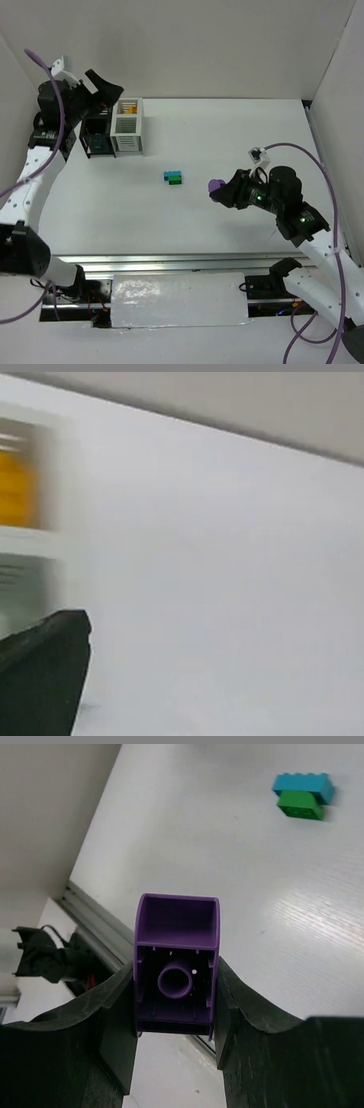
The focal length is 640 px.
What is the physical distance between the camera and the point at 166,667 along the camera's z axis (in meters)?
0.53

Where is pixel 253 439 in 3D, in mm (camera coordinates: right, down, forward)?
(81, -128, 702)

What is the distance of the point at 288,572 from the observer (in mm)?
648

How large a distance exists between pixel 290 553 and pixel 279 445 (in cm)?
13.8

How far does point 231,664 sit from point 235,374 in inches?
10.75

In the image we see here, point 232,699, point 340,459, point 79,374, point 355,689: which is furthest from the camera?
point 340,459

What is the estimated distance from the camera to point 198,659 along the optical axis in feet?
1.81

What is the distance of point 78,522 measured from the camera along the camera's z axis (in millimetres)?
548

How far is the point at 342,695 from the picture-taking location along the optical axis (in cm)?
61.9

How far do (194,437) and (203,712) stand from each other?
28.0 centimetres

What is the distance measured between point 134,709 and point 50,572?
16.8cm

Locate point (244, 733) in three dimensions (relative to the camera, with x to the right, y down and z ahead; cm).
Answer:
(5.4, 15.5, 54.5)

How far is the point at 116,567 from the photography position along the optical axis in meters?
0.55

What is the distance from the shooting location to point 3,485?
0.42 meters

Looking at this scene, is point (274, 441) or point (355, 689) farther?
point (274, 441)

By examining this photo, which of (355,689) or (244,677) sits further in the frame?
(355,689)

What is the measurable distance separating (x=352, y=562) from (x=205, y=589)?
8.30 inches

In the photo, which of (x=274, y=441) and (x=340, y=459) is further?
(x=340, y=459)

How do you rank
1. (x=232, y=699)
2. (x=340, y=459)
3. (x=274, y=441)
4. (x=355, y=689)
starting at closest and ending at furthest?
1. (x=232, y=699)
2. (x=355, y=689)
3. (x=274, y=441)
4. (x=340, y=459)

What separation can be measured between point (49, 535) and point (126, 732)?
18.9 cm

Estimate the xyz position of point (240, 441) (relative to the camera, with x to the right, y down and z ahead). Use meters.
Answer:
(0.065, -0.122, 0.689)

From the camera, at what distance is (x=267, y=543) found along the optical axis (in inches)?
25.56

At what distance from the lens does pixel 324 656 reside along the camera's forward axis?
0.63 metres
